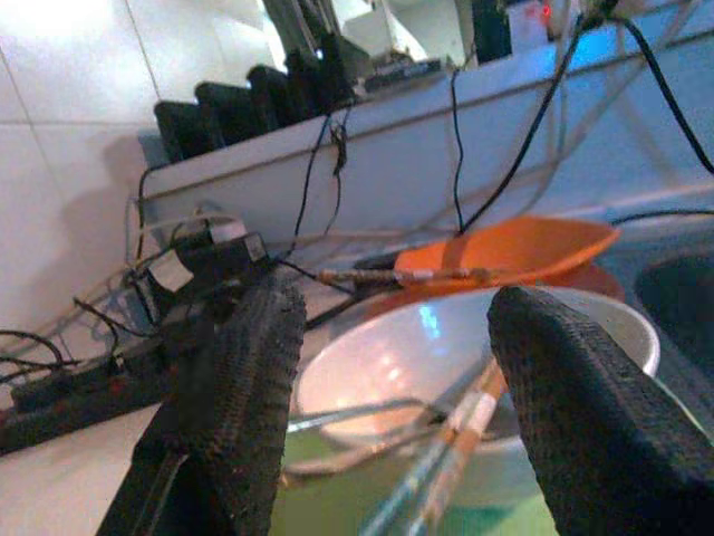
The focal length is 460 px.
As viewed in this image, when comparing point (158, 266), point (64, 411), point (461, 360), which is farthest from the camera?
point (158, 266)

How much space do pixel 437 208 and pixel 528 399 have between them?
20.64 inches

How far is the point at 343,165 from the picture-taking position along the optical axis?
0.613 metres

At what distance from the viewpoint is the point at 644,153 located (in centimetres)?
51.1

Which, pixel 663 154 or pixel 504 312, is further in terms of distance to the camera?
pixel 663 154

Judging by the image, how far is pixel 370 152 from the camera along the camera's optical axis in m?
0.602

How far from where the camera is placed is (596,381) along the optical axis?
6.4 cm

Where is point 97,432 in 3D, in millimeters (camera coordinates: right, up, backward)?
(-241, -154, -418)

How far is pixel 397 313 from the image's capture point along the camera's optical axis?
29.3 centimetres

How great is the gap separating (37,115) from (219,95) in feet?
0.807

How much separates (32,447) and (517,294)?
49.8 centimetres

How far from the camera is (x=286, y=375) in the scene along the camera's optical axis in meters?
0.085

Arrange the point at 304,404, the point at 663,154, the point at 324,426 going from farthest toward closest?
the point at 663,154, the point at 304,404, the point at 324,426

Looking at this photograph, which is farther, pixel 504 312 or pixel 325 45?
pixel 325 45

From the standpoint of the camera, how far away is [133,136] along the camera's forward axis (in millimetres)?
765

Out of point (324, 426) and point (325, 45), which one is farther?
point (325, 45)

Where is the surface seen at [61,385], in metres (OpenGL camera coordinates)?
(-0.292, -0.118, -0.447)

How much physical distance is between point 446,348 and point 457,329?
0.014 meters

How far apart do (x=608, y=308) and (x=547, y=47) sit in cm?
39.4

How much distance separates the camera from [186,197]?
0.730 m

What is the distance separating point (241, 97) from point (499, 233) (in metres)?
0.477

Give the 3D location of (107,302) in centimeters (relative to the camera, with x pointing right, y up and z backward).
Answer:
(-36.8, -5.2, -66.5)

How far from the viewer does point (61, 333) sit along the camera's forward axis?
0.598 m
